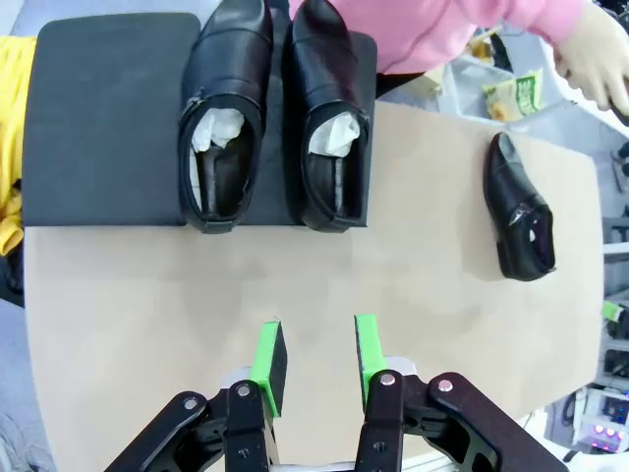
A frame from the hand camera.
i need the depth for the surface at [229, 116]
322 mm
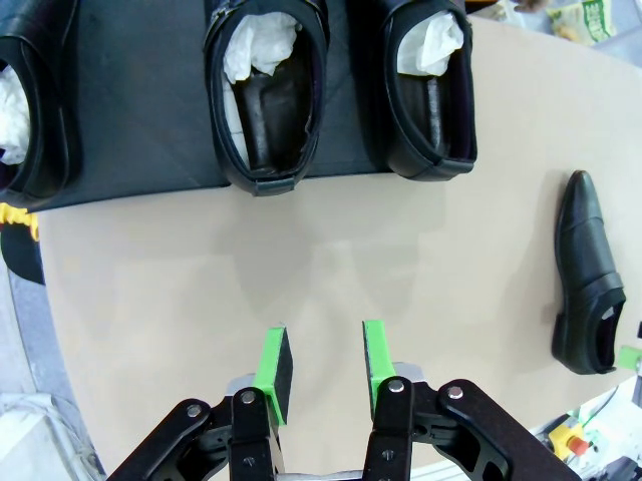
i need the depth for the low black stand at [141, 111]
266 mm
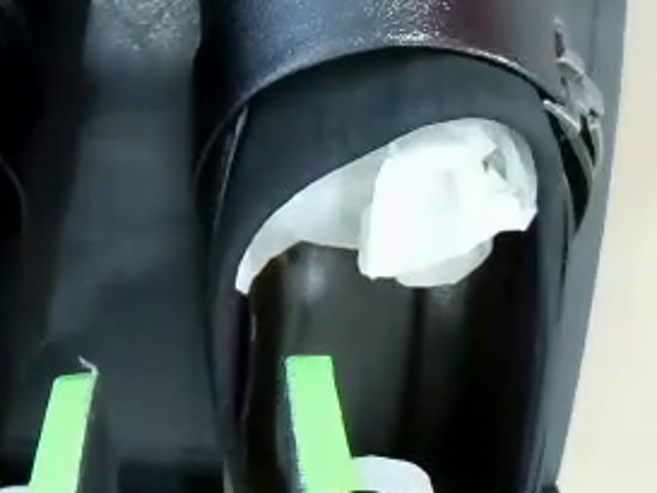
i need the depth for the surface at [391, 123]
129 mm
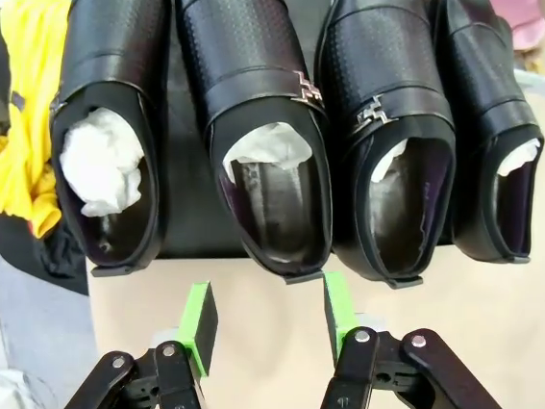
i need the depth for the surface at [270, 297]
374 mm
